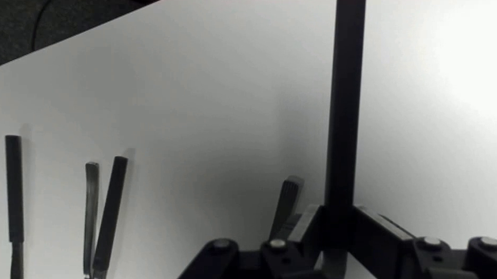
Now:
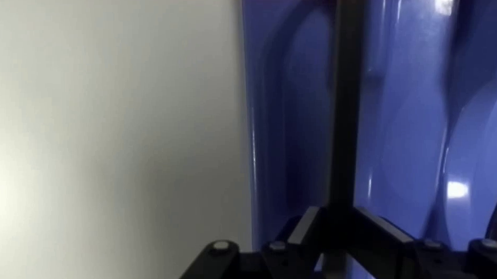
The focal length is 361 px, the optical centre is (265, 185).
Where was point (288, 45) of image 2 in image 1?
out of view
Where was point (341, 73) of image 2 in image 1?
moved
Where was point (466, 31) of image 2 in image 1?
out of view
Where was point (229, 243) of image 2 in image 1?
on the gripper
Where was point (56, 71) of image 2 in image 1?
out of view
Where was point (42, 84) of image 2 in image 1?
out of view
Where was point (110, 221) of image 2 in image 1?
out of view
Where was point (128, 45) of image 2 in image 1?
out of view
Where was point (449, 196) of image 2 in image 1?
out of view
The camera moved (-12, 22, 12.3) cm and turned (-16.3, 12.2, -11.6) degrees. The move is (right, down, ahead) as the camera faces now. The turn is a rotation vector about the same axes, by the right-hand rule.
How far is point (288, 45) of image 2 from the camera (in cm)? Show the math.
Same point in image 1: out of view, so can't triangulate
Depth ≈ 23.3 cm
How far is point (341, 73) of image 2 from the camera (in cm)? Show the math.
Same point in image 1: it moved, so can't triangulate
Depth ≈ 14.5 cm
